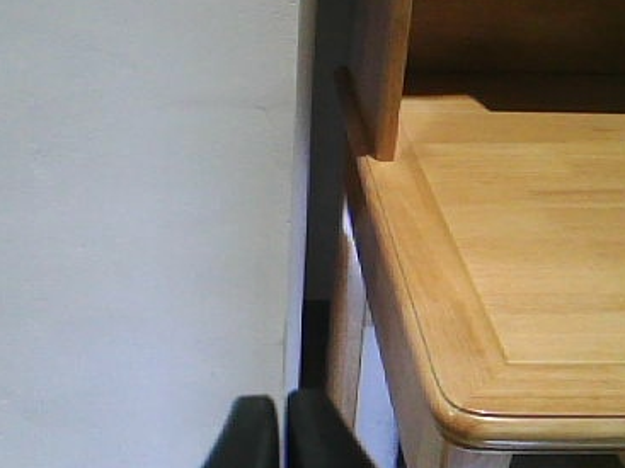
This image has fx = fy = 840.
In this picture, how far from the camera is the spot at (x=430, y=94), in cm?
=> About 80.6 cm from the camera.
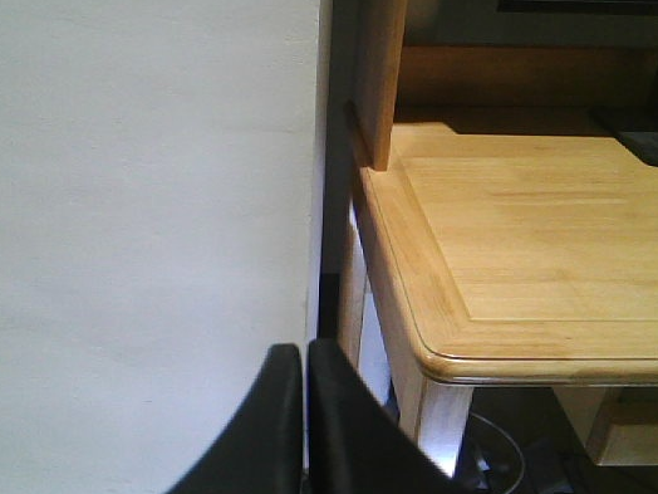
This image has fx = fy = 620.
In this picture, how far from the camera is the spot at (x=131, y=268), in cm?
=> About 65.7 cm from the camera.
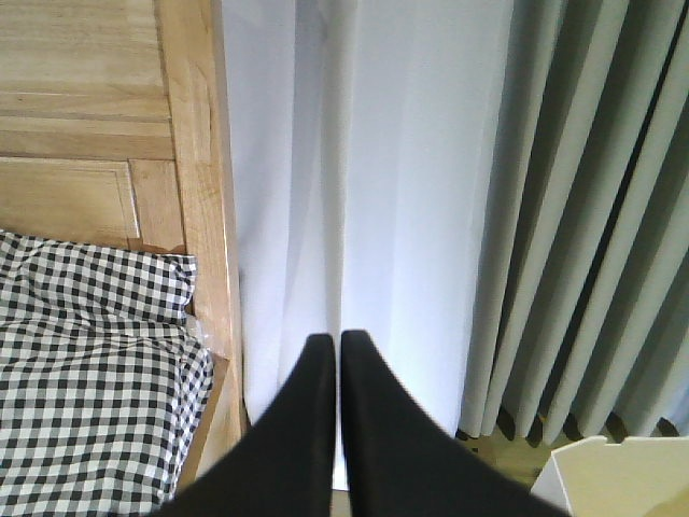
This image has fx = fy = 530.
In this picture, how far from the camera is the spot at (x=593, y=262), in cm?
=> About 101.5 cm from the camera.
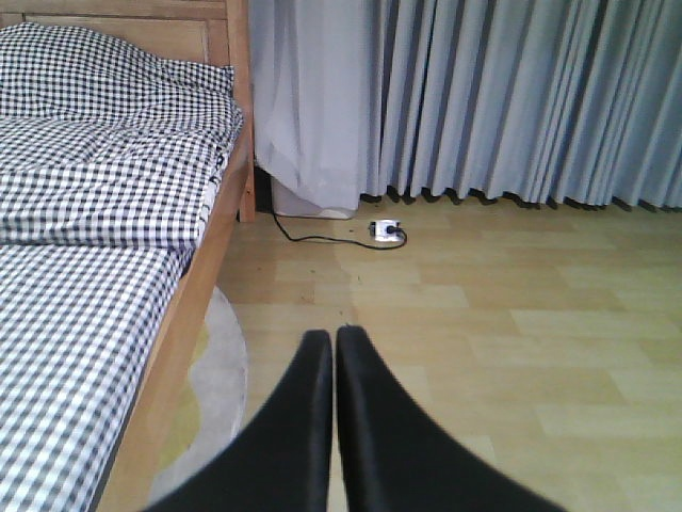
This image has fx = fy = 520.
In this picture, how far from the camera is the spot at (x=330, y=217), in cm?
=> About 210.1 cm from the camera.
